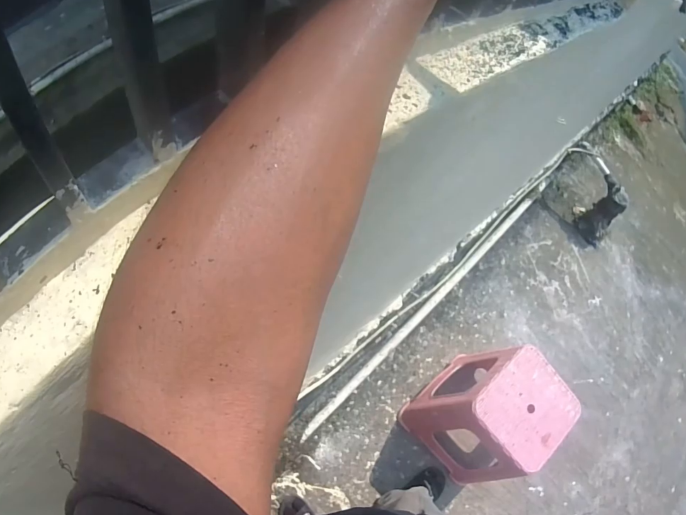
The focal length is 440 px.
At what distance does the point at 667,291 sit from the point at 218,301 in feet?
8.38

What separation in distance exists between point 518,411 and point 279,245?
3.618 feet

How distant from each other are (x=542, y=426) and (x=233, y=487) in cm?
115.2

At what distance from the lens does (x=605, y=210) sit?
1.77 m

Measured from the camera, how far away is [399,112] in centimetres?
34.1

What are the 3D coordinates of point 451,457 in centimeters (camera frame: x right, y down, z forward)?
(36.5, 68.7, 136.3)

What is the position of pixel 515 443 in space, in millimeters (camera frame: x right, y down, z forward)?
(448, 484, 1007)

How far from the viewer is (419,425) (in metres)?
1.32

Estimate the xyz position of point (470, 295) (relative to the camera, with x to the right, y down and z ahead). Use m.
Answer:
(0.508, 0.149, 1.688)

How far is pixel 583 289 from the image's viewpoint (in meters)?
1.78

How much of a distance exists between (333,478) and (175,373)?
4.531 feet

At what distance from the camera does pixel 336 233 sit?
166 mm

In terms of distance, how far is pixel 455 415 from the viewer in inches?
43.25

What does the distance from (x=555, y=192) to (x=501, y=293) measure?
0.69m

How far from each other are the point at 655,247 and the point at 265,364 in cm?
261.4

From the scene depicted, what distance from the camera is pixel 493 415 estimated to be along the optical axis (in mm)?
1019

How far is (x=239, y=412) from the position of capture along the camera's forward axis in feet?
0.44

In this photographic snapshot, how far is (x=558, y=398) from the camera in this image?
3.466 feet
